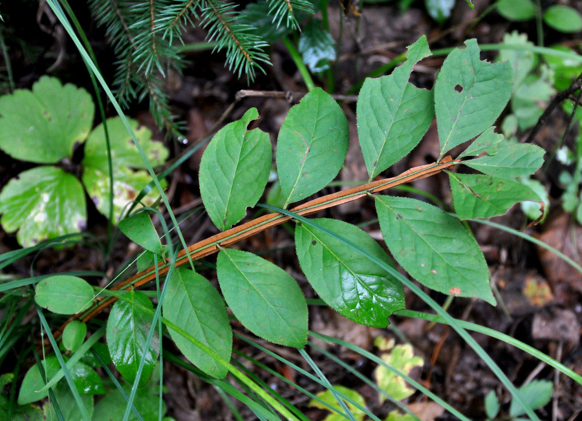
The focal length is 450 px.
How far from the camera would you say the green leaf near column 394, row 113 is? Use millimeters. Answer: 185 mm
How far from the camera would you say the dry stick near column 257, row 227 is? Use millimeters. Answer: 196 mm
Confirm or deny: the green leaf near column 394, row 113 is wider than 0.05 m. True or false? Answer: false
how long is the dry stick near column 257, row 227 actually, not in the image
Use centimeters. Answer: 18.8 cm
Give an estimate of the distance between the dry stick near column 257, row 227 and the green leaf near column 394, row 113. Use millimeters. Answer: 75 mm
